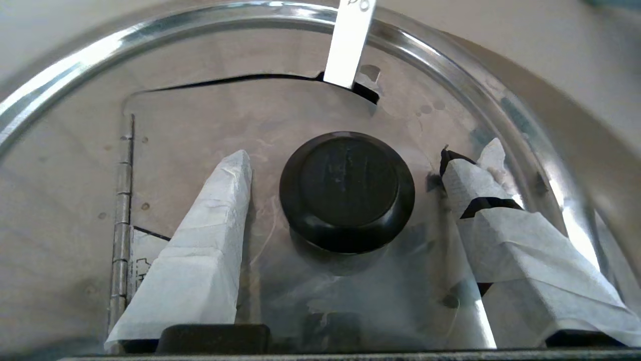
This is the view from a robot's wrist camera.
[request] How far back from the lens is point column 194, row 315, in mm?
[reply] 68
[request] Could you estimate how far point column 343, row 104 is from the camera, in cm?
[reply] 16.4
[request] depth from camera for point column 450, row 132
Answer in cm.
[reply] 15.6
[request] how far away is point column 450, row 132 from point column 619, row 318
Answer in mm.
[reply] 104
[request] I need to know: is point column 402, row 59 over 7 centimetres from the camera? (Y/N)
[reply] Y.
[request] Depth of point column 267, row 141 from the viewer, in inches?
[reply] 6.0
